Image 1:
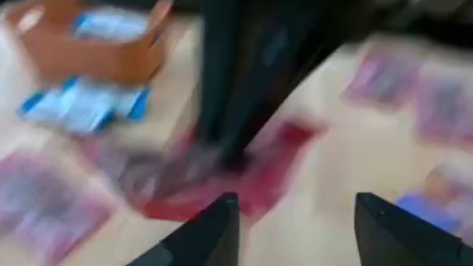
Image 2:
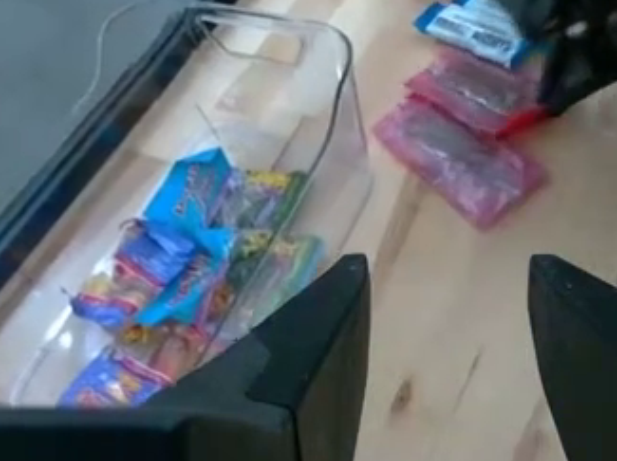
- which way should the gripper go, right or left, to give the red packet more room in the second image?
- Left.
